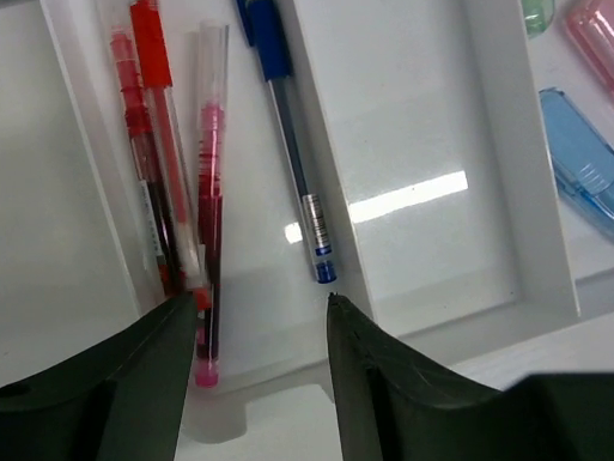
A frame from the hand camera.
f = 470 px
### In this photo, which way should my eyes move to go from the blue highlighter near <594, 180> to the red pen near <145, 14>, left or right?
left

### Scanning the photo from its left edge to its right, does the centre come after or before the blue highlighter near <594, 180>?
before

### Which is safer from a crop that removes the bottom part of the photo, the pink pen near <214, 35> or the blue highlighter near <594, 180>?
the pink pen

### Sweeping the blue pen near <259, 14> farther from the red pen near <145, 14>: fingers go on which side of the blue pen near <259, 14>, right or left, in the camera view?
left

